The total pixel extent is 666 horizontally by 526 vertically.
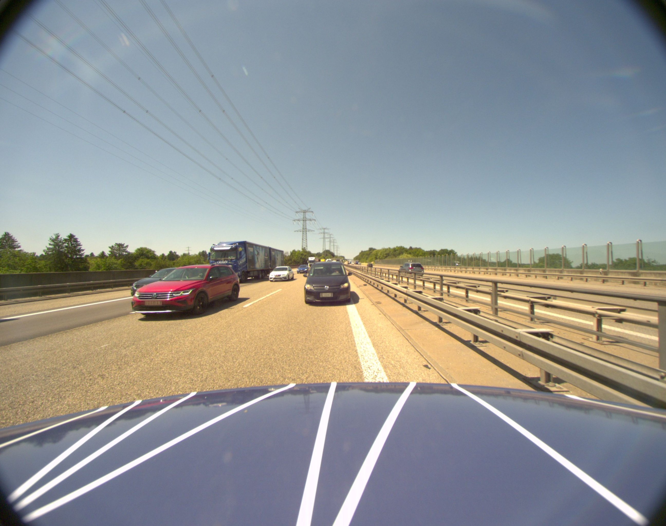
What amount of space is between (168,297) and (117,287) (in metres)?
16.4

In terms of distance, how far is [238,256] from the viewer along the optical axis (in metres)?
20.9

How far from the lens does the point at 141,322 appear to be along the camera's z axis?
7212 mm

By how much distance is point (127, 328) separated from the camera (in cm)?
668

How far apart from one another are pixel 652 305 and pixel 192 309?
17.8 metres

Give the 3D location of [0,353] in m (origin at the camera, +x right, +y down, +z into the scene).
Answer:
(-6.91, 1.83, 4.85)

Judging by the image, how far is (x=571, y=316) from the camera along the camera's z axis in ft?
14.1

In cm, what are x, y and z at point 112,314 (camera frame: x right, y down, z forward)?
(-822, 180, 868)

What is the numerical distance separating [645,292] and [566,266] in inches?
425

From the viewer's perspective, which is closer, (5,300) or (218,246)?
(5,300)

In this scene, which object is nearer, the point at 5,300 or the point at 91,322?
the point at 91,322

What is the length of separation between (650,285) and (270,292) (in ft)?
91.5

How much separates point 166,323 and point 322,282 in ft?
16.6

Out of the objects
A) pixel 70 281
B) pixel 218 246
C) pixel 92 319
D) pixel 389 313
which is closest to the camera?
pixel 389 313

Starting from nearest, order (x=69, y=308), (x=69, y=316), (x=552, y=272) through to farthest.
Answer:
(x=69, y=316), (x=69, y=308), (x=552, y=272)

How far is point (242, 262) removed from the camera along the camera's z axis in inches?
836

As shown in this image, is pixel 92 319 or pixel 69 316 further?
pixel 69 316

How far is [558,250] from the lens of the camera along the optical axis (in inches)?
994

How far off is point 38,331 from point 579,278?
3604 cm

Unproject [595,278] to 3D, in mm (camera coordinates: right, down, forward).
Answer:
(22706, 1093, 20309)

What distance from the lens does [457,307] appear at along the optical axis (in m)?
7.80

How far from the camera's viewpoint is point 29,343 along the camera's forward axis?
214 inches

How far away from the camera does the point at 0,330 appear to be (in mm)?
6789
